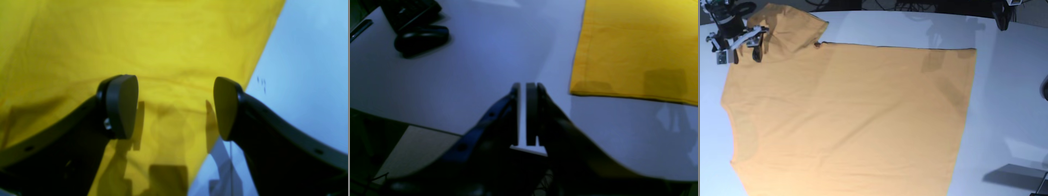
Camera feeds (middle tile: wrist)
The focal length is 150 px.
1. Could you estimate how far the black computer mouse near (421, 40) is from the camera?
Estimated at 30.9 centimeters.
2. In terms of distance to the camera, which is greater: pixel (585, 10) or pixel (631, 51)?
I think pixel (585, 10).
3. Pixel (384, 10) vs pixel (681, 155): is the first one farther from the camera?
yes
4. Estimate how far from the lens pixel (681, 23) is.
Maybe 25.8 centimeters.
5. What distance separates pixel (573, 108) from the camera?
Somewhere near 19.4 centimeters.
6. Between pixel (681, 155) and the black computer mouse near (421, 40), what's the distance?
roughly 45.0 centimeters
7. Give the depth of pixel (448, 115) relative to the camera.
It's about 21.5 centimeters away.
